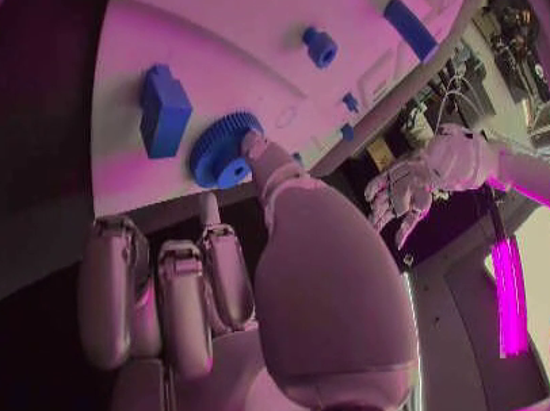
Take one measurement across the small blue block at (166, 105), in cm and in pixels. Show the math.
True span ≈ 3.2 cm
Edges: (166, 66), (166, 156)
Span in pixels = 156 - 66 = 90 px
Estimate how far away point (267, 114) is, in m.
0.14
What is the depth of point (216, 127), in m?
0.11
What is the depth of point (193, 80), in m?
0.07
